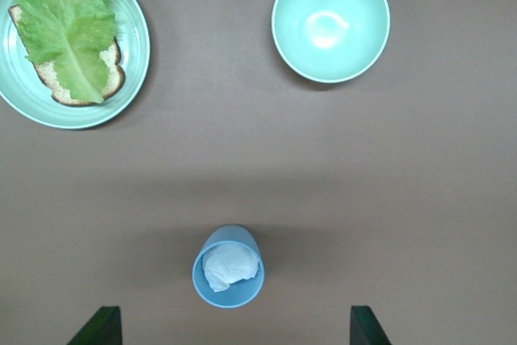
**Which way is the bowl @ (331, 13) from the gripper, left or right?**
right

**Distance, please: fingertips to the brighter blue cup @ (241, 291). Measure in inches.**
12.2

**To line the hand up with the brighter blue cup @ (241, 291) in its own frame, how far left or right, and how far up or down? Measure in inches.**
left 0.5; down 4.3

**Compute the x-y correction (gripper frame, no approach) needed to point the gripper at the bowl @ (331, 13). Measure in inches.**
right 3.8; up 8.8

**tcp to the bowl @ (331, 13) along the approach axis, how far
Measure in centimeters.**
33.4

